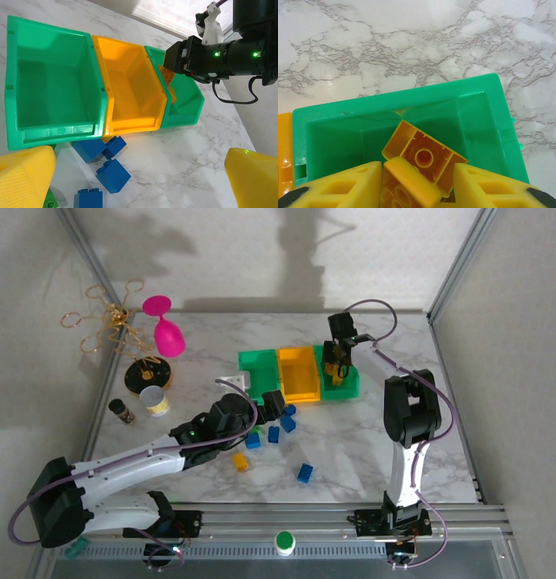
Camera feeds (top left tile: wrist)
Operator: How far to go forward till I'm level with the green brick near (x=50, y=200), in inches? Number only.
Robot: 1.9
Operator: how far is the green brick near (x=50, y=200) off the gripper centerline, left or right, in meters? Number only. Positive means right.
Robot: -0.107
